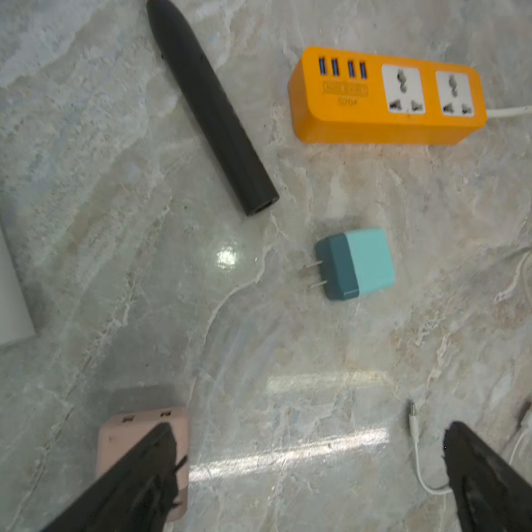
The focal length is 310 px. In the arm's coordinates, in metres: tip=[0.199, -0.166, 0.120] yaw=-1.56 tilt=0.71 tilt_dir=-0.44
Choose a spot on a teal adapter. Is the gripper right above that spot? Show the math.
Teal adapter: at (351, 254)
Spot straight below the gripper: (250, 368)
Gap right in the picture ~ 0.060 m
Gap up in the picture ~ 0.068 m
Picture right, in the arm's axes = (cos(yaw), sin(yaw)) = (cos(-1.56), sin(-1.56)) = (0.011, -1.000)
Picture up, in the arm's axes = (-sin(yaw), cos(yaw)) = (1.000, 0.011)
Move = gap right * picture right + gap up * picture up = 0.060 * (0.011, -1.000) + 0.068 * (1.000, 0.011) = (0.069, -0.059) m
Target = tip + move = (0.199, -0.166) + (0.069, -0.059) = (0.268, -0.225) m
Length of the move = sqrt(0.069**2 + (-0.059)**2) = 0.091 m
Lined up (within 0.02 m)? 0.091 >= 0.02, so no
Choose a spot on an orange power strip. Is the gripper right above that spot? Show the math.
Orange power strip: at (360, 98)
Spot straight below the gripper: (250, 368)
Gap right in the picture ~ 0.067 m
Gap up in the picture ~ 0.171 m
Picture right, in the arm's axes = (cos(yaw), sin(yaw)) = (cos(-1.56), sin(-1.56)) = (0.011, -1.000)
Picture up, in the arm's axes = (-sin(yaw), cos(yaw)) = (1.000, 0.011)
Move = gap right * picture right + gap up * picture up = 0.067 * (0.011, -1.000) + 0.171 * (1.000, 0.011) = (0.172, -0.065) m
Target = tip + move = (0.199, -0.166) + (0.172, -0.065) = (0.371, -0.231) m
Length of the move = sqrt(0.172**2 + (-0.065)**2) = 0.184 m
Lined up (within 0.02 m)? 0.184 >= 0.02, so no
